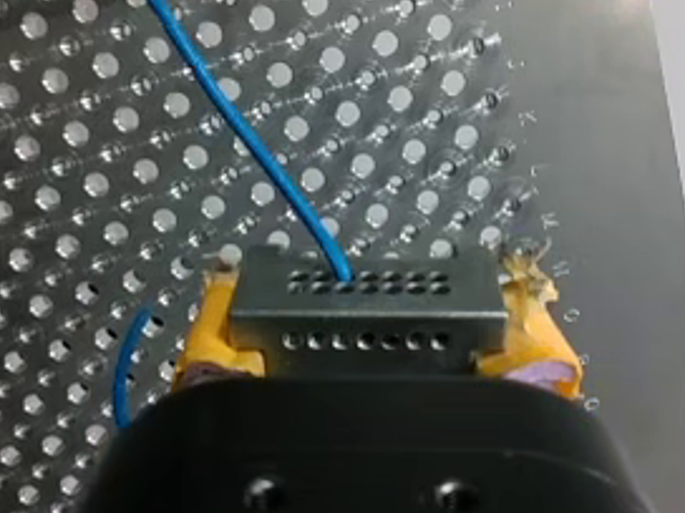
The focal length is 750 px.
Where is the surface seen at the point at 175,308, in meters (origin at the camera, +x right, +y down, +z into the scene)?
(-0.067, 0.021, 0.306)

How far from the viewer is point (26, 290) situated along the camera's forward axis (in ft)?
1.01

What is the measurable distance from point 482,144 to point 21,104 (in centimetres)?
17.2

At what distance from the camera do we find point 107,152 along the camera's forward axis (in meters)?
0.29

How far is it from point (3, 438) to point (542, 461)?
306 millimetres

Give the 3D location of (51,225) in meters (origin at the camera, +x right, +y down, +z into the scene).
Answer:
(-0.113, -0.012, 0.298)

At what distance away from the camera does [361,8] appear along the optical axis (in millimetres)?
266

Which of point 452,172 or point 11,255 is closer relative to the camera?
point 452,172

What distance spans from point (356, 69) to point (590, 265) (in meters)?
0.12

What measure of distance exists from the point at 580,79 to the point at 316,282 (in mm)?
179

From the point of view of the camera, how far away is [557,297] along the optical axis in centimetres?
26.6

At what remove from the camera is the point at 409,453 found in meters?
0.08

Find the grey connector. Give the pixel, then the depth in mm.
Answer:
(363, 282), 129 mm

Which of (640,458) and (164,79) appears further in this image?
(640,458)

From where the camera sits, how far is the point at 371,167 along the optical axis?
0.929 ft

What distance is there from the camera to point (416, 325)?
123mm

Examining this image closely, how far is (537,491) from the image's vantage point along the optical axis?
0.244 feet

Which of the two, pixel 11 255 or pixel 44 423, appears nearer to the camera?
pixel 11 255

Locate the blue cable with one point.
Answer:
(237, 121)
